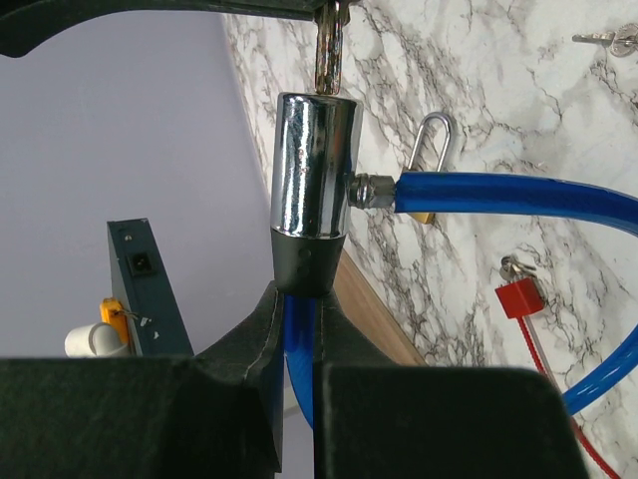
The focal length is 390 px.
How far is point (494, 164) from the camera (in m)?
0.363
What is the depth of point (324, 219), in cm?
11.1
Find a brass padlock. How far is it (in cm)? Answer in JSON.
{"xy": [426, 220], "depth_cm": 43.4}
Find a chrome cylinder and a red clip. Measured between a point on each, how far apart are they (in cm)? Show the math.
Chrome cylinder: pixel (317, 132), depth ~ 10.2 cm
Red clip: pixel (519, 296), depth ~ 34.3 cm
Difference in the image plane ~ 19.2 cm
Depth difference = 34.3 - 10.2 = 24.1 cm
Straight-line distance = sqrt(difference in the image plane**2 + depth difference**2) = sqrt(19.2**2 + 24.1**2) = 30.8 cm
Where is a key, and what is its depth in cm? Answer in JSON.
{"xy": [621, 42], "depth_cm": 26.8}
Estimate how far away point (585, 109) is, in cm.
29.2
